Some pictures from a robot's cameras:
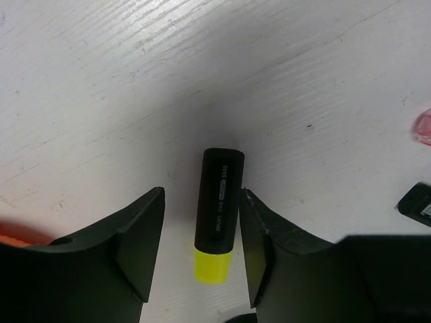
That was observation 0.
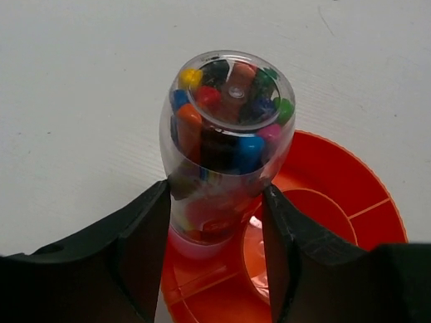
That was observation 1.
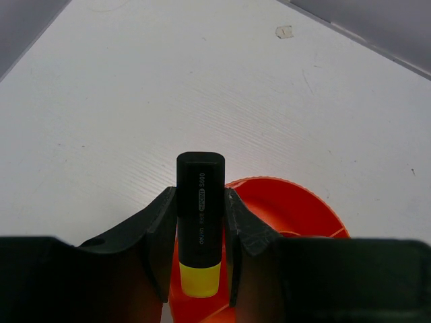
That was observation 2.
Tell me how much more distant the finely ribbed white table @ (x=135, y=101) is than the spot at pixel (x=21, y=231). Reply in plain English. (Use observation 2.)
2.4 in.

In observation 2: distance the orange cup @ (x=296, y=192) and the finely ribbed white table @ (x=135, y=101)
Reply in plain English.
8.3 in

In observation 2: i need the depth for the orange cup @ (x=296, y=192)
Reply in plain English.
Somewhere near 8.7 in.

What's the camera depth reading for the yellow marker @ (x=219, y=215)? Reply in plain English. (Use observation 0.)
The camera is 6.6 in from the yellow marker @ (x=219, y=215).

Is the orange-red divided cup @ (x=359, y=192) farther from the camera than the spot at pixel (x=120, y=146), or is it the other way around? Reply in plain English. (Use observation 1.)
Probably the spot at pixel (x=120, y=146).

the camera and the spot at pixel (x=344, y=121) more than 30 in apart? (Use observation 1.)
no

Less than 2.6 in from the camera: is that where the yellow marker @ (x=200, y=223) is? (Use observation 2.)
no

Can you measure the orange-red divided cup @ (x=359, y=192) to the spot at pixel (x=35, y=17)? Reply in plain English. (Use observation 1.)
~13.2 in

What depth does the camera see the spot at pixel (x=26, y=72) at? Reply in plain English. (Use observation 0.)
Looks like 5.5 in.

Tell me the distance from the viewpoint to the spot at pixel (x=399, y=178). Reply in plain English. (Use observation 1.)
The depth is 12.1 in.

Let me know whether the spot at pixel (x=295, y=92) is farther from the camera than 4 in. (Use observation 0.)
yes

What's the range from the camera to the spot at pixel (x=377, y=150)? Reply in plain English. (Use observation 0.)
6.2 in or so.

